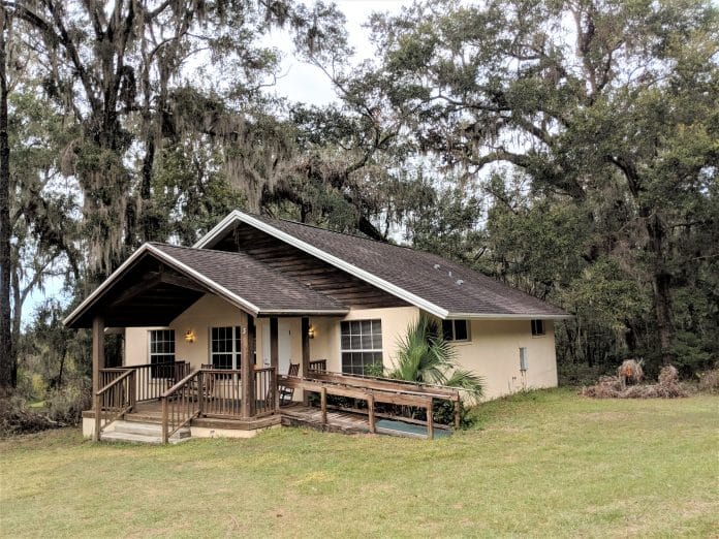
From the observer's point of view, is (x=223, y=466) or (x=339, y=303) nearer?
(x=223, y=466)

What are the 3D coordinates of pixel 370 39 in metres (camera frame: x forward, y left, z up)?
(24.25, -0.46, 9.81)

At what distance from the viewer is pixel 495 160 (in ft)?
71.4

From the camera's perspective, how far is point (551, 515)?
5082 mm

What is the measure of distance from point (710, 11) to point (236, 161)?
15.6 m

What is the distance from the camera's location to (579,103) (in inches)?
741

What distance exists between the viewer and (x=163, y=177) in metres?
18.6

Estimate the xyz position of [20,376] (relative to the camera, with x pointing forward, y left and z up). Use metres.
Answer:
(25.69, 15.34, -4.83)

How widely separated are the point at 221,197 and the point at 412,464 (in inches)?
558

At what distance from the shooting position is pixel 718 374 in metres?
14.8

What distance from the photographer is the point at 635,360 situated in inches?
667

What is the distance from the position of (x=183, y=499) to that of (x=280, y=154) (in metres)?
14.9

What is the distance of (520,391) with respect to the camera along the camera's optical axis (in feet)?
49.7

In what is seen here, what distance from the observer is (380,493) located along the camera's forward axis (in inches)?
245

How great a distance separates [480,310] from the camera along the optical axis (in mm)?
12766

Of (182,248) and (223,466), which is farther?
(182,248)

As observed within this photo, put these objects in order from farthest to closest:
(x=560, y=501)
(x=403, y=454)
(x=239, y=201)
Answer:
1. (x=239, y=201)
2. (x=403, y=454)
3. (x=560, y=501)

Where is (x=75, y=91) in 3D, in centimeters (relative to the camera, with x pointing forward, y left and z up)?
(1833, 915, 575)

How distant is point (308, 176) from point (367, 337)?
39.6ft

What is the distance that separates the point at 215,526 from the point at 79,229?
605 inches

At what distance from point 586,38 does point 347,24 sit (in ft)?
30.7

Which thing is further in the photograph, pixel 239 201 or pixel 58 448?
pixel 239 201

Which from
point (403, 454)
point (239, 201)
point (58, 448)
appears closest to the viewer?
point (403, 454)
